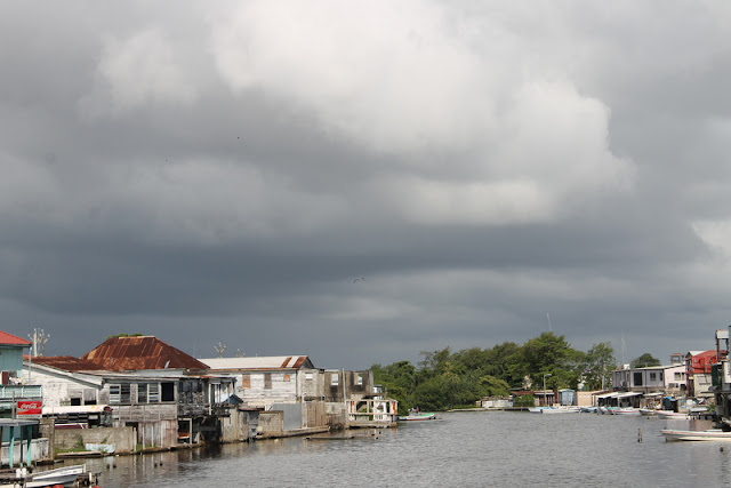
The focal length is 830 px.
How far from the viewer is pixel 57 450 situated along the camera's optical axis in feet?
244

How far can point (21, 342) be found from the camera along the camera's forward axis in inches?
2660

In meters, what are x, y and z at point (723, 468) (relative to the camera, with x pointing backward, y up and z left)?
(-69.94, -18.79, -30.05)

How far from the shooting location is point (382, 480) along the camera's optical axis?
219 ft

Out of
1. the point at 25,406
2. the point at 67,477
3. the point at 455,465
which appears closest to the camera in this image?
the point at 67,477

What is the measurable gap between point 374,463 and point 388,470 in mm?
5516

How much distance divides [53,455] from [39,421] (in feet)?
16.9

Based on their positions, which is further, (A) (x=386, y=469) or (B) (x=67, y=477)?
(A) (x=386, y=469)

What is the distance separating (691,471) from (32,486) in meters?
50.8

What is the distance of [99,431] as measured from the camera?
7850 cm

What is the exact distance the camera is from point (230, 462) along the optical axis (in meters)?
78.5

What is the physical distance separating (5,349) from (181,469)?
58.3ft

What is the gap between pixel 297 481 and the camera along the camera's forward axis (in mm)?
65500

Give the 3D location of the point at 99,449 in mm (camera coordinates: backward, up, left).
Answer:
(-77625, -19151, 24737)

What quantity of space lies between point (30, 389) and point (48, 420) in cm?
728

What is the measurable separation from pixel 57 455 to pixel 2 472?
19.7 metres

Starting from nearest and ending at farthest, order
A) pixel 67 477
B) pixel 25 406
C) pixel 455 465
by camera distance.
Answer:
pixel 67 477
pixel 25 406
pixel 455 465

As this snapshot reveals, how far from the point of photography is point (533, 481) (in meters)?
65.3

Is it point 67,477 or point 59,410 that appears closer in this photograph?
point 67,477

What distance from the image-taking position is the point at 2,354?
66312 mm

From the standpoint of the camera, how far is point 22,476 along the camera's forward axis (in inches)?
2003

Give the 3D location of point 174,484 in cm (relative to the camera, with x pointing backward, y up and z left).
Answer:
(-6244, -1797, 1433)
